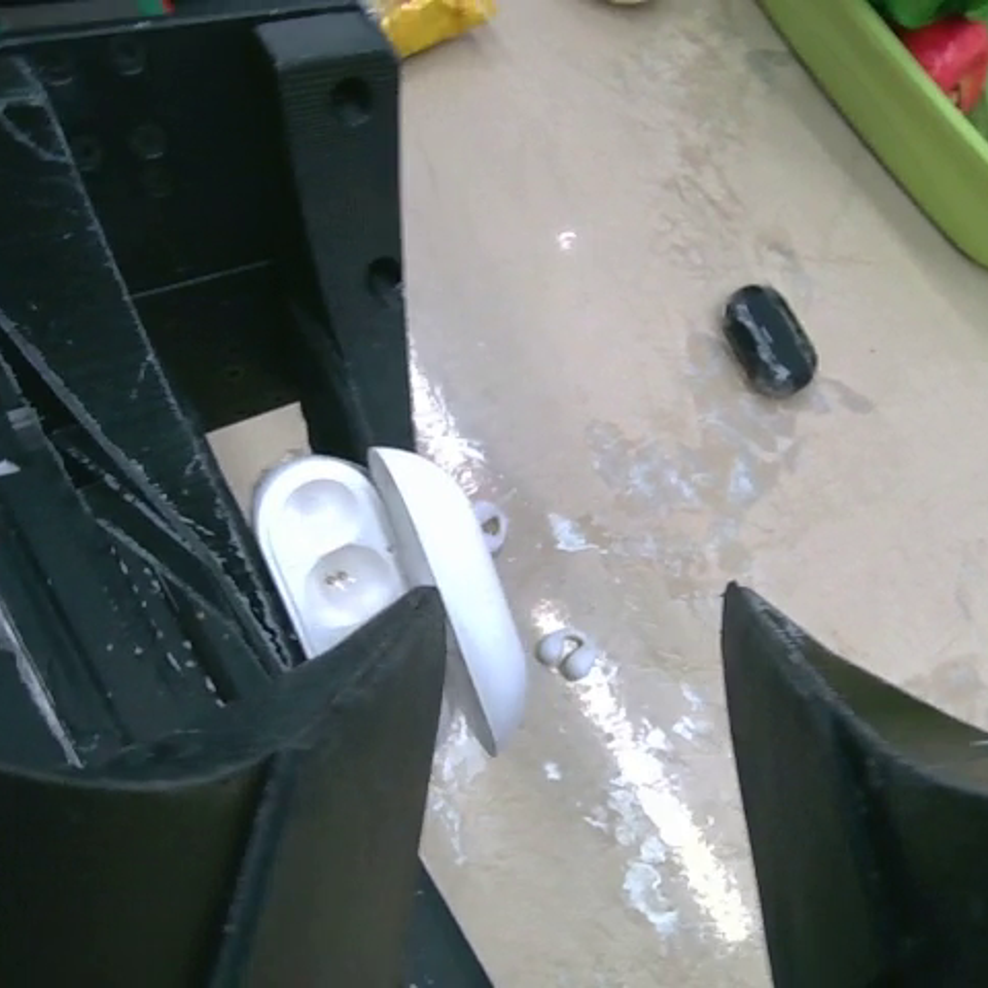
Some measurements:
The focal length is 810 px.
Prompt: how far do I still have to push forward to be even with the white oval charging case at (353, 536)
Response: 1.3 cm

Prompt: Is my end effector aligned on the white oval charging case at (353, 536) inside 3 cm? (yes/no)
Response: no

